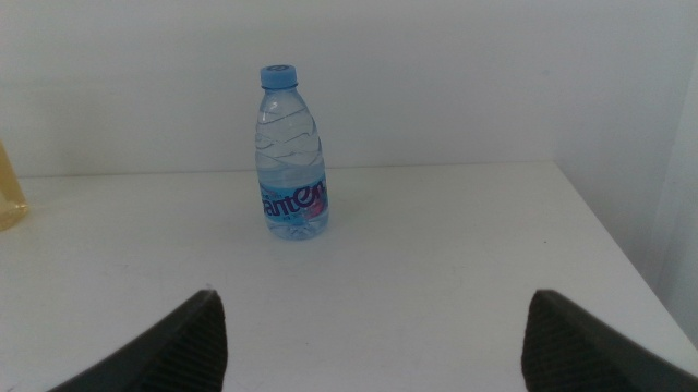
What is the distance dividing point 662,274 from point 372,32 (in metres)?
0.495

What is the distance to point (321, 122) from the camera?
2.103ft

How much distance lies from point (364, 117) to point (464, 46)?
0.481 feet

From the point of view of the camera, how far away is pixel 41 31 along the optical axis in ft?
1.975

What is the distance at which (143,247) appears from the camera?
1.637 feet

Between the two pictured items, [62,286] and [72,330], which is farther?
[62,286]

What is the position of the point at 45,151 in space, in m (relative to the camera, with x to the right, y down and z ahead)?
(-0.418, -0.059, 0.683)

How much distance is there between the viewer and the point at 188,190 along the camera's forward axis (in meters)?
0.627

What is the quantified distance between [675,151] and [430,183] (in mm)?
309

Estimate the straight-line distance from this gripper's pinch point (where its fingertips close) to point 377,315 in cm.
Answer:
28.0

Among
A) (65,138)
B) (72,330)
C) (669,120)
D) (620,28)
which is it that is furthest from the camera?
(65,138)

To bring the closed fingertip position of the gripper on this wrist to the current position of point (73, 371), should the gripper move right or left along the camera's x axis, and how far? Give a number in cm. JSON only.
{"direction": "left", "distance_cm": 20.1}

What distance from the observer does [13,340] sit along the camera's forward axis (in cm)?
38.0

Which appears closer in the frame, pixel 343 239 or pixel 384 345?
pixel 384 345

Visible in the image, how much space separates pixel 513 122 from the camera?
62.5 cm

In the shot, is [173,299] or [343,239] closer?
[173,299]

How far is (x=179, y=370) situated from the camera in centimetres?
9.2

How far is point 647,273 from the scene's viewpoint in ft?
2.287

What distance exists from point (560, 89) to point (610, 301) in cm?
30.1

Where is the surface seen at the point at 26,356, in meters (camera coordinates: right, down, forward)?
(-0.237, 0.119, 0.363)

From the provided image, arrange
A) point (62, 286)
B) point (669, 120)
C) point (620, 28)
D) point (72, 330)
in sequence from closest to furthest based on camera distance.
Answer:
point (72, 330)
point (62, 286)
point (620, 28)
point (669, 120)

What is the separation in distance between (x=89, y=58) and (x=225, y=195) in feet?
0.791

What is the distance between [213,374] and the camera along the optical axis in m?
0.109

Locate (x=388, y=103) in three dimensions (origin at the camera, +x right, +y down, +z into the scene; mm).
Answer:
(50, -115, 623)

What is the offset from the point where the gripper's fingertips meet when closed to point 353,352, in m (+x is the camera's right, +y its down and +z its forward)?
(-0.003, 0.082, 0.237)

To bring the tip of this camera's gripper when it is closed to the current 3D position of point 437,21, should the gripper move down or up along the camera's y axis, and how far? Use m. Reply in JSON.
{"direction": "up", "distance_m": 0.232}

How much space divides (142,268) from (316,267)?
165 millimetres
